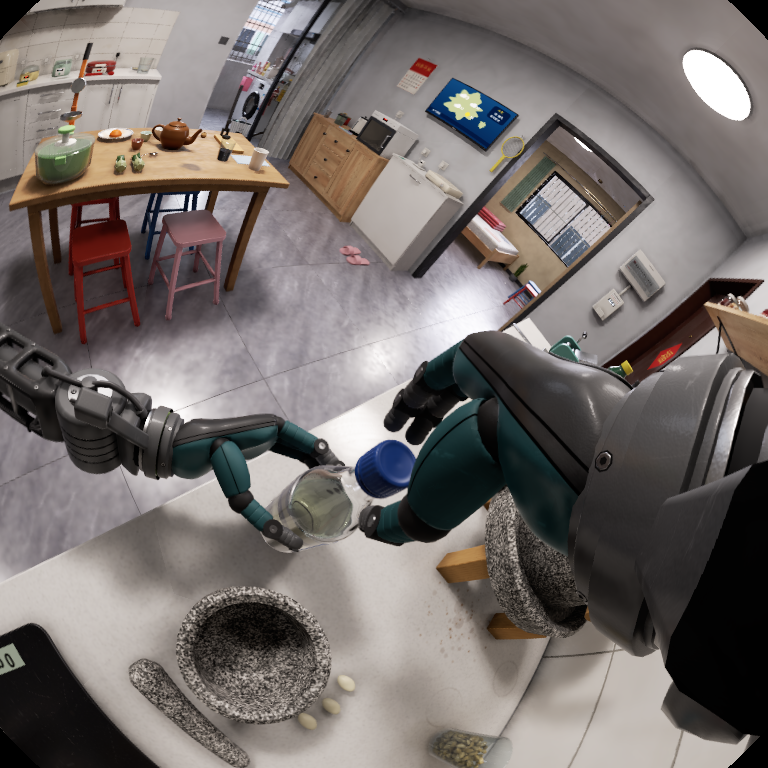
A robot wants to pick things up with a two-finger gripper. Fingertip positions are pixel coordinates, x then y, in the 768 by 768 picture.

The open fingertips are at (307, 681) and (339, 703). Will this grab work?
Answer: No

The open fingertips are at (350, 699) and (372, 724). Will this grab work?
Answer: No

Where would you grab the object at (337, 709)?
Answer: [[319, 714], [338, 693]]

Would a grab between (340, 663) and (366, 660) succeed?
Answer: No

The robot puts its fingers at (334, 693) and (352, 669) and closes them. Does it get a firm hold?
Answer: Yes

